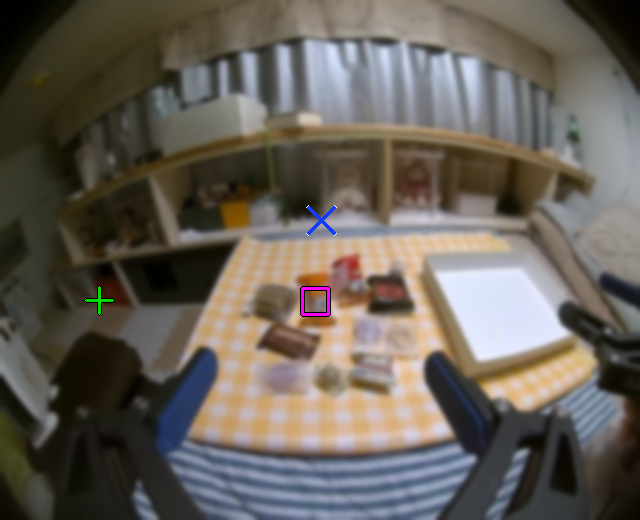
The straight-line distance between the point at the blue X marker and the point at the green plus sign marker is 123.8 cm.
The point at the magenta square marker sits 47.0 cm from the camera.
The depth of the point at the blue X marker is 77.8 cm.
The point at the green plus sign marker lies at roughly 100.4 cm from the camera.
